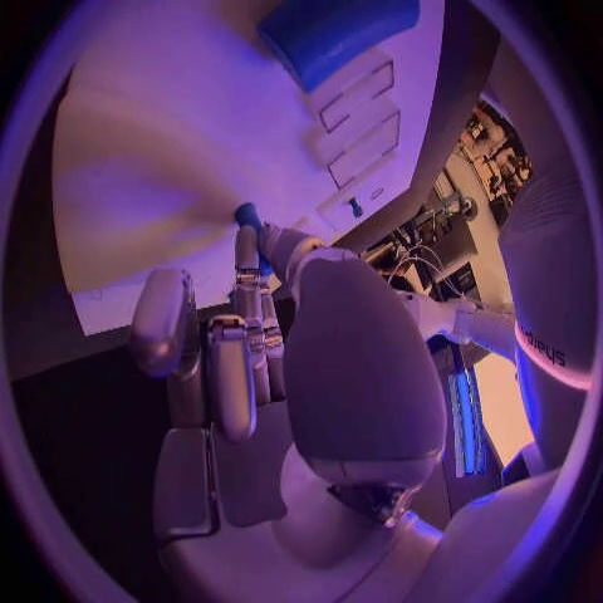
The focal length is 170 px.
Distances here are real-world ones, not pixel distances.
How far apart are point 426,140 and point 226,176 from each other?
246 millimetres

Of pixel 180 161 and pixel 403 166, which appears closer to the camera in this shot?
pixel 180 161

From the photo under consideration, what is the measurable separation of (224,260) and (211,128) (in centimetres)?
12.8

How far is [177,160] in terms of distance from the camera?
6.5 centimetres

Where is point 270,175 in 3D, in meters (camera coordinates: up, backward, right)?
(0.077, -0.115, -0.021)

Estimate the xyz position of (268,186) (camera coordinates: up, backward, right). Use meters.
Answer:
(0.074, -0.123, -0.024)

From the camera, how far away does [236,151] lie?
0.273 ft

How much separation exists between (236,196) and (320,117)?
0.075 m

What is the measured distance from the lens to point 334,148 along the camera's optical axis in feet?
0.329

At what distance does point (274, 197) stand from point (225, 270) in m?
0.102

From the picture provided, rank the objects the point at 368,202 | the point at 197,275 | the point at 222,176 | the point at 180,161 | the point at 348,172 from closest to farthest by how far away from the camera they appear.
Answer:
the point at 180,161, the point at 222,176, the point at 348,172, the point at 197,275, the point at 368,202

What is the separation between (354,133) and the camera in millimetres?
92

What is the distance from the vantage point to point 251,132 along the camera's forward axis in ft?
0.254

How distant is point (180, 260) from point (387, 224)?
509 mm

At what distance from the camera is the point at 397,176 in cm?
20.4

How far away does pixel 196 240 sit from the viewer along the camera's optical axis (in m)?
0.126

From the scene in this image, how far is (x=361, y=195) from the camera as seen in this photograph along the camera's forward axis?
19.8 centimetres

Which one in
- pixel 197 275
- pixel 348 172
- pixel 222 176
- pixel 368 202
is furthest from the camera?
pixel 368 202

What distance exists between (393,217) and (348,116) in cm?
42.8

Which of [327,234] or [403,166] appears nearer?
[403,166]

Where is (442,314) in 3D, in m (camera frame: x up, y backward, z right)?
(-0.033, -0.401, 0.439)

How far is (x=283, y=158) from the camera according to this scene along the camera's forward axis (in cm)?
10.6

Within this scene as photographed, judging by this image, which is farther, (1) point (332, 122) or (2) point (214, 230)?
(2) point (214, 230)
